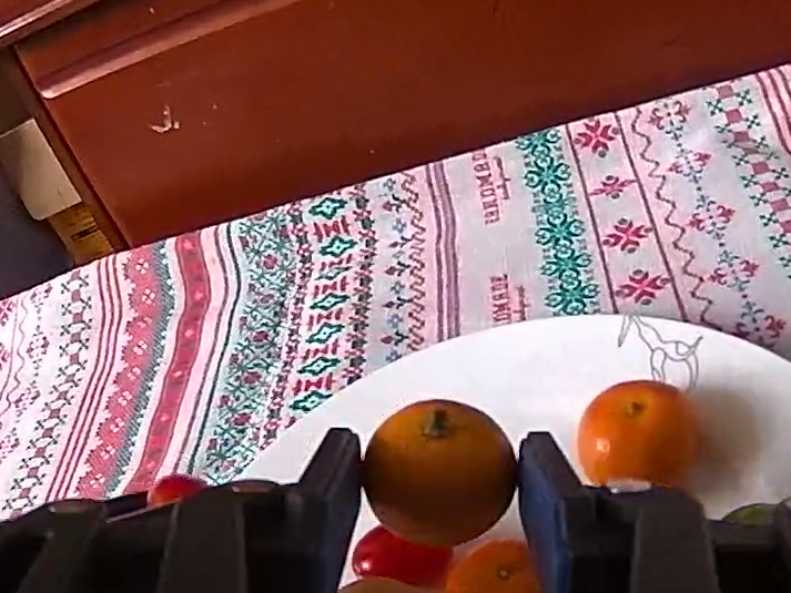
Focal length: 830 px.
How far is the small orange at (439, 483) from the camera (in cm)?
14.5
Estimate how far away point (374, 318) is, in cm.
30.9
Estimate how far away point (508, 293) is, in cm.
29.8
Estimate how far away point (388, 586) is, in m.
0.19
